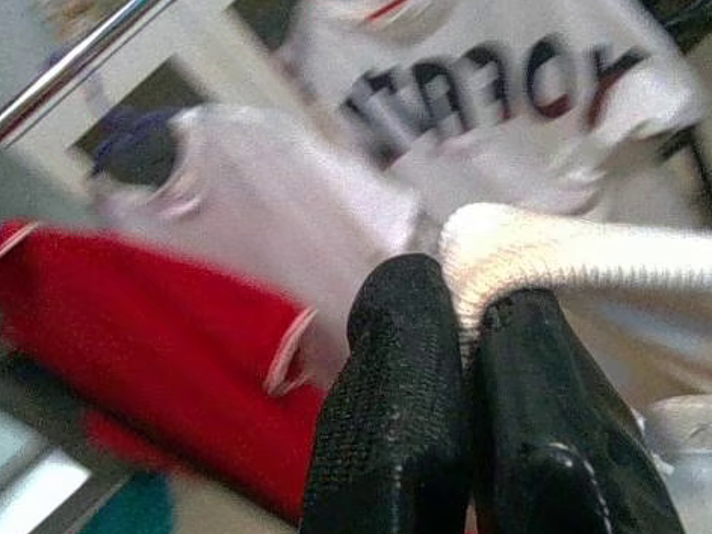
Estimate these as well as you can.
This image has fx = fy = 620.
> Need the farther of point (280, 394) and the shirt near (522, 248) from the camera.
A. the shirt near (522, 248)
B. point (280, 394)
B
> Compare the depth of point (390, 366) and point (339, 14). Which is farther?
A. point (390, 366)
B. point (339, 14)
B
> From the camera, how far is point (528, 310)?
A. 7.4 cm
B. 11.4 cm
A
